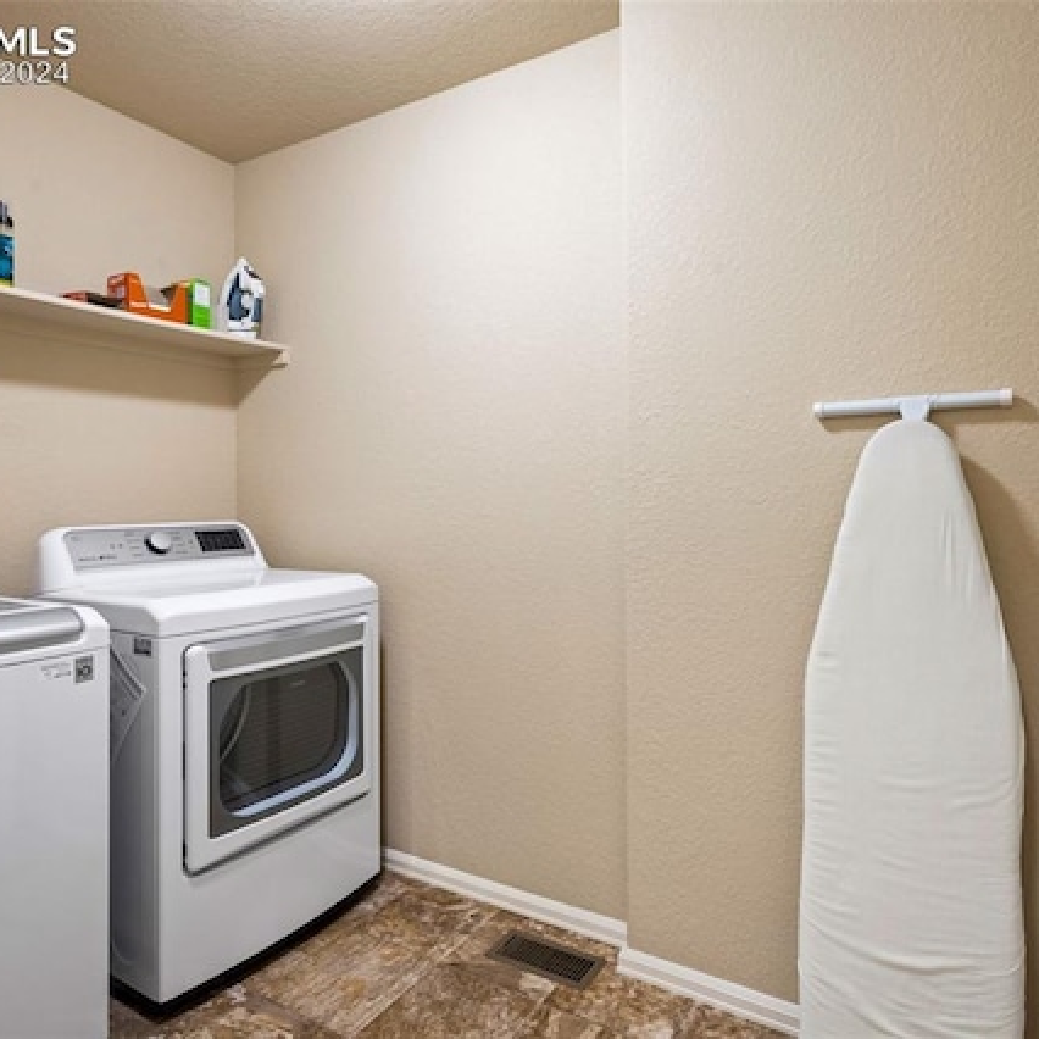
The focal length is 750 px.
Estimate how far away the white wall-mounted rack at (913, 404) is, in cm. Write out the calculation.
Edge pixels: (811, 414), (1015, 399)
True size ≈ 39.9 cm
Size in pixels = √((1015 - 811)² + (414 - 399)²) = 205 px
Depth = focal length × true size / size in pixels = 750 × 39.9 / 205 = 146.0 cm
